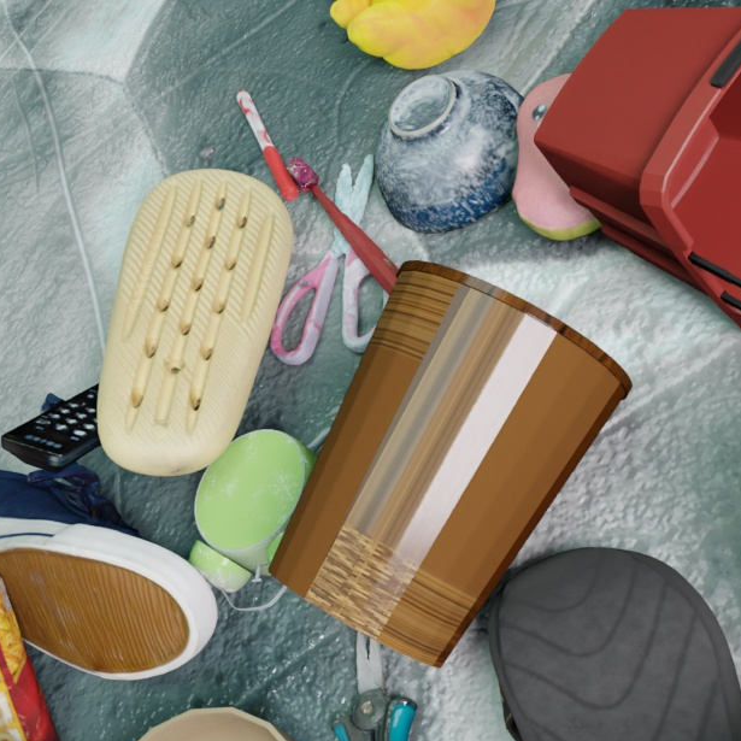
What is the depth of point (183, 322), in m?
0.688
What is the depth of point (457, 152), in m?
0.679
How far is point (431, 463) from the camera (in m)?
0.492
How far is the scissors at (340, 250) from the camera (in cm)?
73.8
